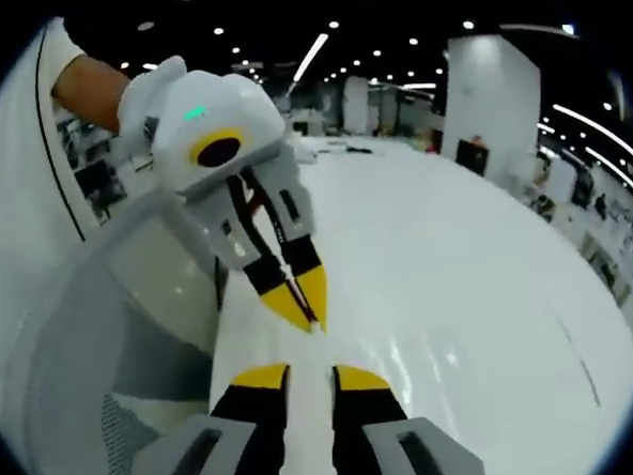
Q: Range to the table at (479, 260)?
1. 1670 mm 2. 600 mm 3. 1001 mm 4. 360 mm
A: 4
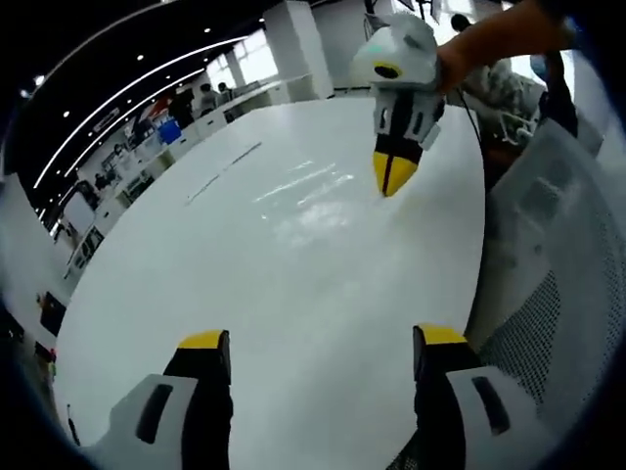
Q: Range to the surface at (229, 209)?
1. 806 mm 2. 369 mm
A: 2
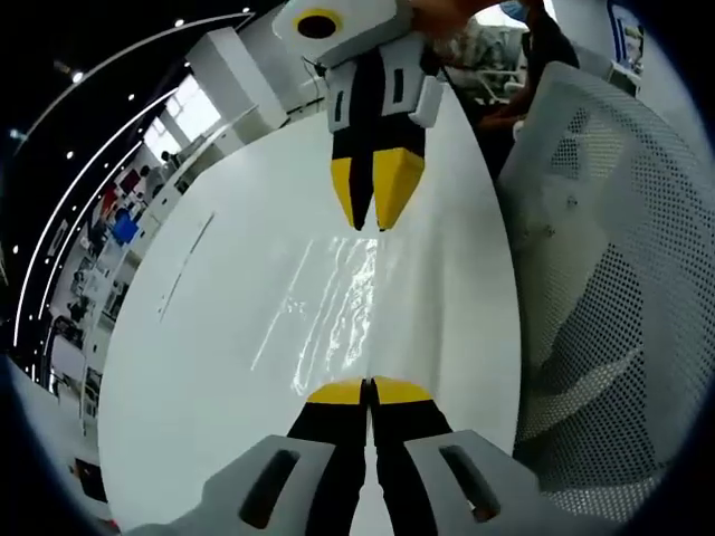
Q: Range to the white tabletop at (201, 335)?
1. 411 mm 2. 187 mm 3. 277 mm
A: 3
